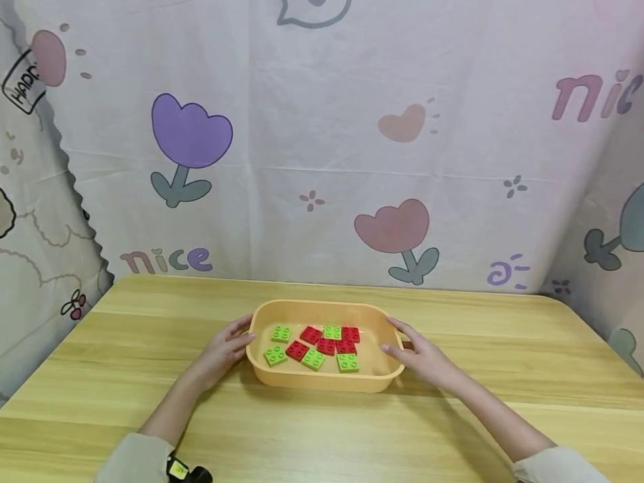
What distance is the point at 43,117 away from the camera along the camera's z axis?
1.560 ft

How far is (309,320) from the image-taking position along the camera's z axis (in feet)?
1.945

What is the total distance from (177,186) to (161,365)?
1.177 feet

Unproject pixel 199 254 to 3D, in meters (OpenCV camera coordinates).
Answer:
(-0.275, 0.033, 0.670)

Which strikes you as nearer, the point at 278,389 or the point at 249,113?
the point at 278,389

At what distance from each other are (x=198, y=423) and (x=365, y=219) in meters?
0.483

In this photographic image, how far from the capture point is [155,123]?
20.17 inches

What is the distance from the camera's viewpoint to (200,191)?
590 mm

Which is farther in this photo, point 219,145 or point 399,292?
point 399,292

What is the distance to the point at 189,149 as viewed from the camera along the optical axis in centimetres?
53.8

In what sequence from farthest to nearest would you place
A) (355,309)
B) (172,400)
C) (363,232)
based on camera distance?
(363,232)
(355,309)
(172,400)

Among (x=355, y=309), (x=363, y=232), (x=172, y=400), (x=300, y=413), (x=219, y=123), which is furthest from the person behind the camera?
(x=363, y=232)

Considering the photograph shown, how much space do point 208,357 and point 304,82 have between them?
0.491m

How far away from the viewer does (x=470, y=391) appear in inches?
16.42

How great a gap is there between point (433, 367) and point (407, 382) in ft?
0.318

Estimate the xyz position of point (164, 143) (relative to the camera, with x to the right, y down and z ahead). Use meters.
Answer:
(-0.283, -0.196, 0.530)

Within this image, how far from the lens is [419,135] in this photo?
1.863 feet

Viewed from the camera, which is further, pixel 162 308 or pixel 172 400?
pixel 162 308

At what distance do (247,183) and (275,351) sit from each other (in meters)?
0.348

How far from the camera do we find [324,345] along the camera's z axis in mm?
551

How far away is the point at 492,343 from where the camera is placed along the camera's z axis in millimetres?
606

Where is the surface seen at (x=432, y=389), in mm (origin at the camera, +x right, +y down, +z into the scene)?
(173, 261, 515)

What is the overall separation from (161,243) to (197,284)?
5.04 inches
